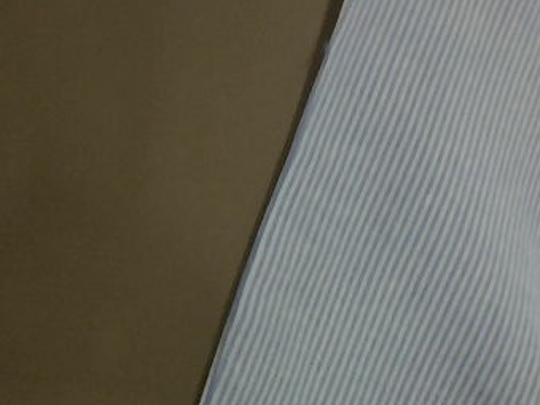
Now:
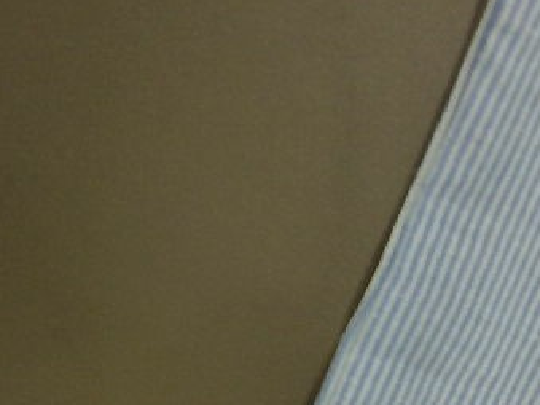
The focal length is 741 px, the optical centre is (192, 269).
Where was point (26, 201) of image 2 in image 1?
out of view
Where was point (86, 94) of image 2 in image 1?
out of view
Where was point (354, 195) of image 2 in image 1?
out of view
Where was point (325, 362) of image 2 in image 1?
out of view
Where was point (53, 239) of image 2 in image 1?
out of view
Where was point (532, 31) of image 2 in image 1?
out of view
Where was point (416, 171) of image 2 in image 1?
out of view
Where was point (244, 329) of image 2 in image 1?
out of view
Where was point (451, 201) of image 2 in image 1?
out of view
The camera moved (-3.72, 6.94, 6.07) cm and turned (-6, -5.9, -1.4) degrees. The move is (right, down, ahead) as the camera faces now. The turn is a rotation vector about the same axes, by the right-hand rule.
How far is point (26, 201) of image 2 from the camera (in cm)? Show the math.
Same point in image 1: out of view, so can't triangulate
Estimated depth ≈ 14.3 cm
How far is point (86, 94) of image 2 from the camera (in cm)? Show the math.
Same point in image 1: out of view, so can't triangulate
Estimated depth ≈ 14.3 cm
